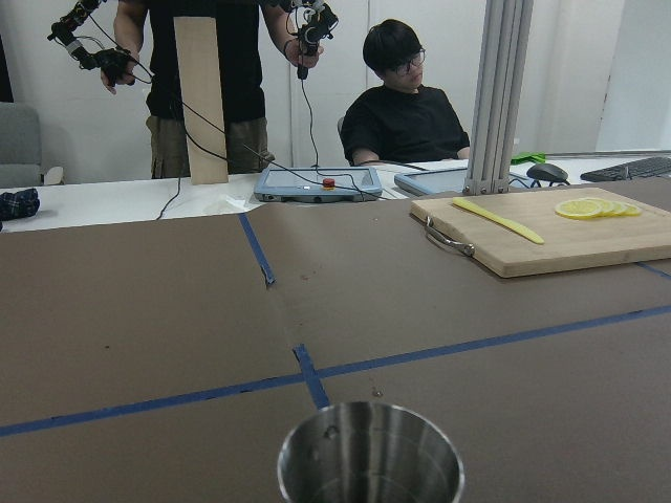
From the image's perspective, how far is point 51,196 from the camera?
1161mm

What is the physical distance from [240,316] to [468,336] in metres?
0.196

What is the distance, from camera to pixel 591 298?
46.7 centimetres

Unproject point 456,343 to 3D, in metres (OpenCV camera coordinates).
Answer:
(0.097, 0.072, 0.395)

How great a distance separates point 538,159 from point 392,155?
1.715 feet

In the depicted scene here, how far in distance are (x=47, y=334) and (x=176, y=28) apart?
943 millimetres

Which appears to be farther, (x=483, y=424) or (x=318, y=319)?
(x=318, y=319)

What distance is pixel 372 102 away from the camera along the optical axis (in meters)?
1.866

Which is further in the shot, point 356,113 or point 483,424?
point 356,113

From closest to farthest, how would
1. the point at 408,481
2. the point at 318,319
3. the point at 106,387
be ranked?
the point at 408,481, the point at 106,387, the point at 318,319

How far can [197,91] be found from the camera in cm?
119.0

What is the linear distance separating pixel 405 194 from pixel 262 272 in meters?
0.733

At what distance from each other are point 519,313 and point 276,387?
0.762 feet

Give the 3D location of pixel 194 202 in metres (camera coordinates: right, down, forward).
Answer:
(-0.322, -0.117, 1.109)

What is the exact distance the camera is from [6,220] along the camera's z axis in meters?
0.979

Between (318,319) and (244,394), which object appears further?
(318,319)

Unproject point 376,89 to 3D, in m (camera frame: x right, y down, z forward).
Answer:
(0.160, -0.646, 1.909)

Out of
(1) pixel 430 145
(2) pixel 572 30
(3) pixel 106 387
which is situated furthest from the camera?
(2) pixel 572 30

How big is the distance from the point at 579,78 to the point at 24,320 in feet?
8.840

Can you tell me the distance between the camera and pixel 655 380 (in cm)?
35.0

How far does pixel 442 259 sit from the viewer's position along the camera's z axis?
0.553 m

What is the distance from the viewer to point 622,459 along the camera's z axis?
0.922 feet

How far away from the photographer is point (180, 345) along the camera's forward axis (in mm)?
389
